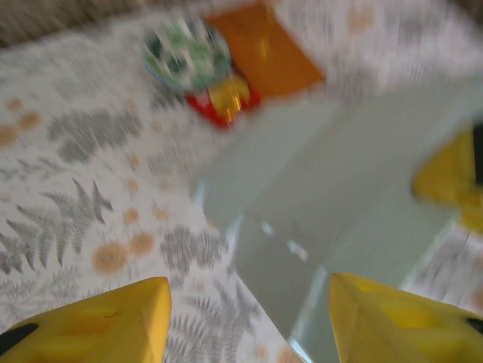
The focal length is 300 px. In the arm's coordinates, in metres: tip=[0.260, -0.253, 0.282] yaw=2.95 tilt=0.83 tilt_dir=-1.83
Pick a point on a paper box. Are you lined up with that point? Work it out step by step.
Paper box: pixel (355, 181)
Where the gripper would land if it went straight down: (233, 294)
Offset right in the image ≈ 0.069 m
Offset up in the image ≈ 0.062 m
Image right, in the arm's axes = (cos(yaw), sin(yaw)) = (cos(2.95), sin(2.95)) = (-0.982, 0.190)
Image up, in the arm's axes = (-sin(yaw), cos(yaw)) = (-0.190, -0.982)
Move = offset right × image right + offset up × image up = 0.069 × (-0.982, 0.190) + 0.062 × (-0.190, -0.982) = (-0.080, -0.048) m
Goal = tip + move = (0.260, -0.253) + (-0.080, -0.048) = (0.180, -0.301) m
Length of the move = √((-0.080)² + (-0.048)²) = 0.093 m
Lined up (within 0.02 m)? 0.093 ≥ 0.02, so no
